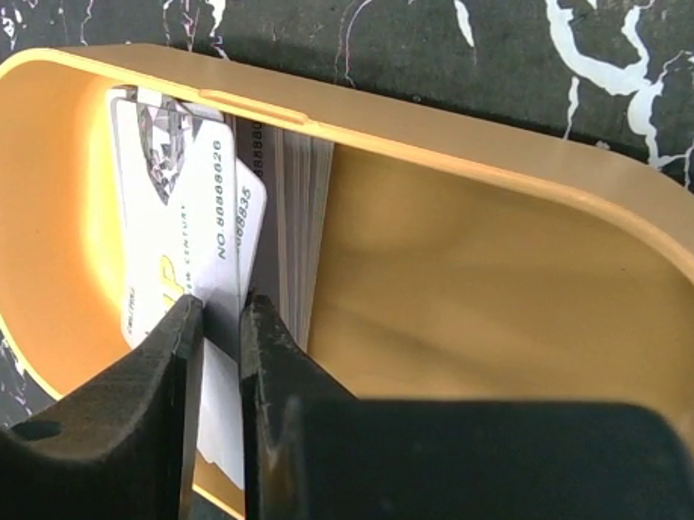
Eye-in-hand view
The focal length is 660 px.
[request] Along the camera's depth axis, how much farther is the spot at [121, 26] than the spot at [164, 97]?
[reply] Around 4.0 centimetres, I think.
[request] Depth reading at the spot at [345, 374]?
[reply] Depth: 18.2 centimetres.
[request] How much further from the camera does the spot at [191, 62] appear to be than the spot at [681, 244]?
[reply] Looks like 5.7 centimetres.
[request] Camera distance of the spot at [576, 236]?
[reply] It's about 14.2 centimetres away.
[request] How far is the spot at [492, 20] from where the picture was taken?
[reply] Estimated at 13.9 centimetres.
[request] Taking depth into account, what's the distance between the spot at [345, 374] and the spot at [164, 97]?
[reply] 8.8 centimetres
